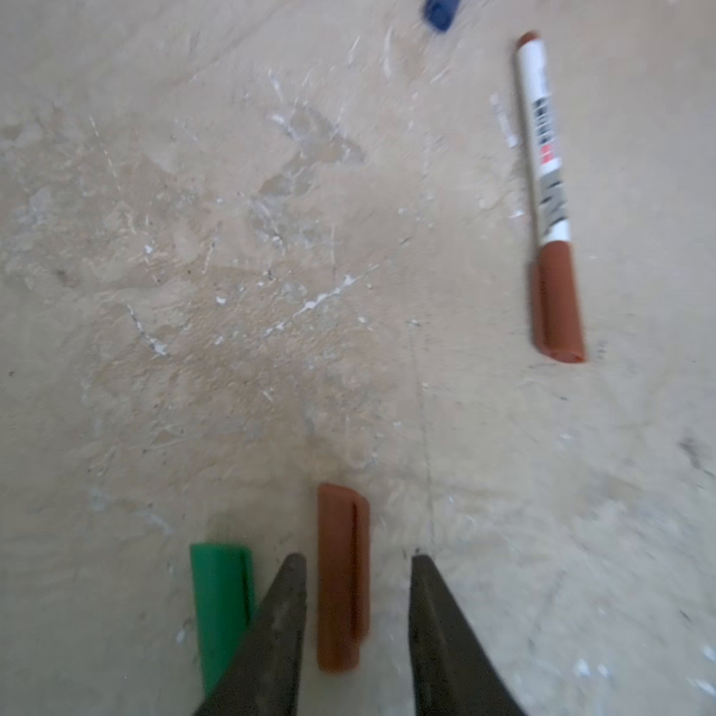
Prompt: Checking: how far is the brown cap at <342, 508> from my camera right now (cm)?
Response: about 11.2 cm

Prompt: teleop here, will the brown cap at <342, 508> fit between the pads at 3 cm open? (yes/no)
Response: yes

